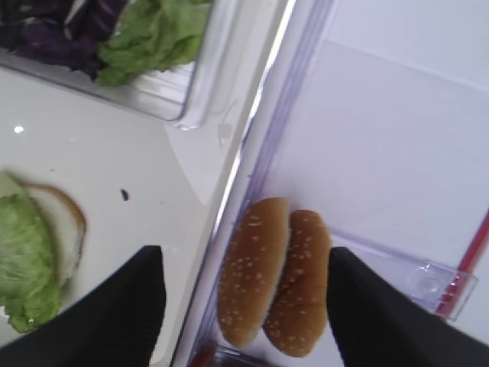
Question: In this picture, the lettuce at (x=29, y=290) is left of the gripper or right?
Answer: left

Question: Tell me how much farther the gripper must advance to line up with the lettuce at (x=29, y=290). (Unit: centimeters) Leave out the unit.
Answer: 12.8

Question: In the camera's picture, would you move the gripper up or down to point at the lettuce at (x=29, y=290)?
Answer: down

